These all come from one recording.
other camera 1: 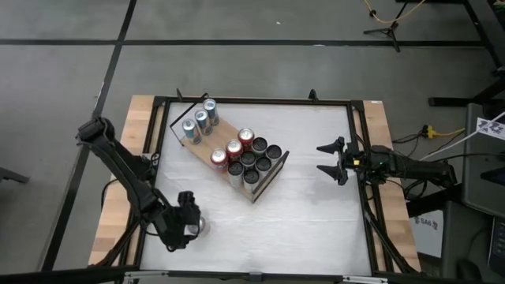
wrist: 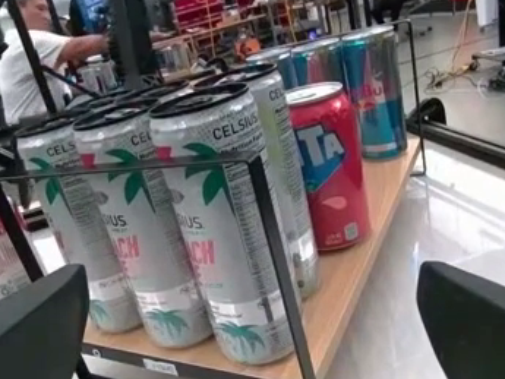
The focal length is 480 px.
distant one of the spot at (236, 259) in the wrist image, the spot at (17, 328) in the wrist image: spot at (236, 259) in the wrist image
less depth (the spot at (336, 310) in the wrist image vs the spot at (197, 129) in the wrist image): spot at (197, 129) in the wrist image
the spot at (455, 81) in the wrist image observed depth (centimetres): 452.8
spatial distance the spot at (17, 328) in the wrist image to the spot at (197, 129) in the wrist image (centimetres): 15.7
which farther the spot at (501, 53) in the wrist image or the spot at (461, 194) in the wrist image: spot at (501, 53) in the wrist image
